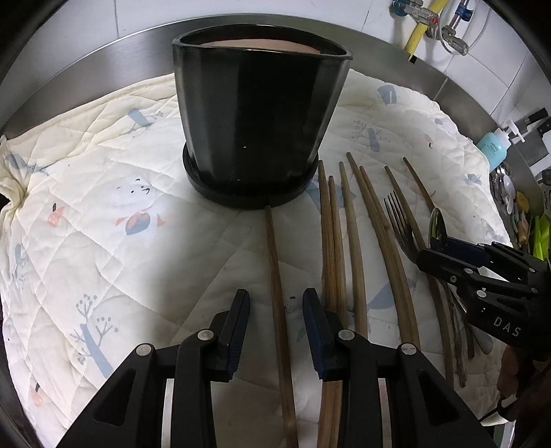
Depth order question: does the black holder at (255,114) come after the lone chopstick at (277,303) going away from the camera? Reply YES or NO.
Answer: NO
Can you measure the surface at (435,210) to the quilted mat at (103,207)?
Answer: about 279mm
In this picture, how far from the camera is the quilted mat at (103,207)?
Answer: about 133mm
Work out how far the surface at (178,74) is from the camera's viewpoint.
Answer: about 75mm
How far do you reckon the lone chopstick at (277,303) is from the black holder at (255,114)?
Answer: about 105mm
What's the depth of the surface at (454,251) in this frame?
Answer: about 135mm
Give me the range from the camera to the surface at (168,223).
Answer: about 138mm
